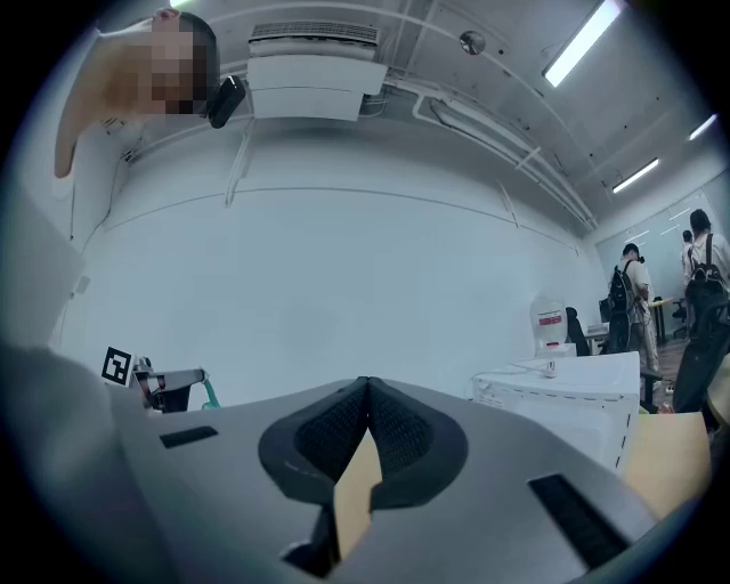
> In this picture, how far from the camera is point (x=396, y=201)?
Point (x=396, y=201) sits about 44.8 inches away.
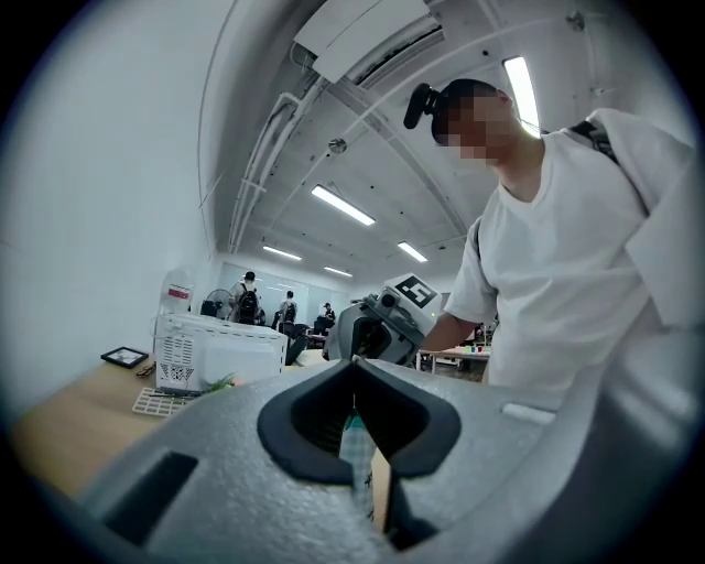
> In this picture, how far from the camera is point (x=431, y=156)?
Point (x=431, y=156) sits about 83.7 inches away.
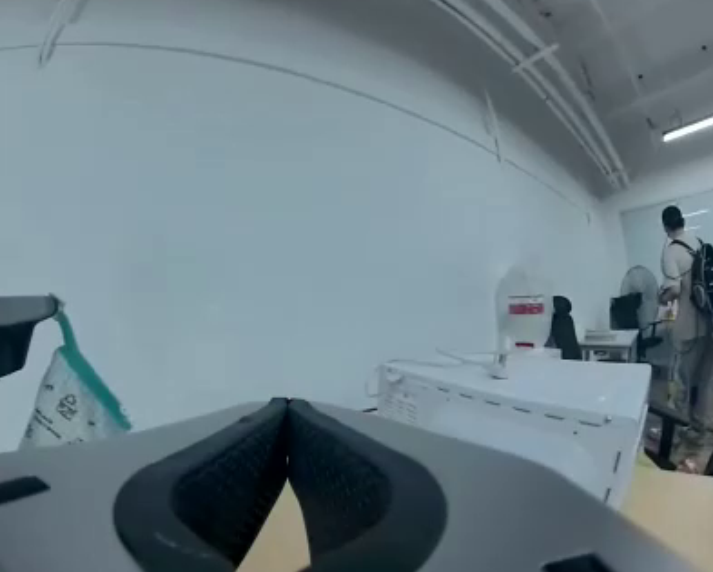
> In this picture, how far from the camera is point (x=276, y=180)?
Point (x=276, y=180) sits about 36.2 inches away.
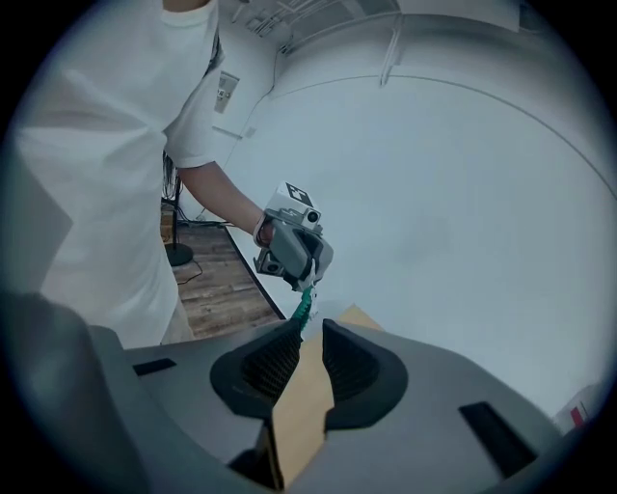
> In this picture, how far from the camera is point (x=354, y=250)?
Point (x=354, y=250) sits about 32.2 inches away.
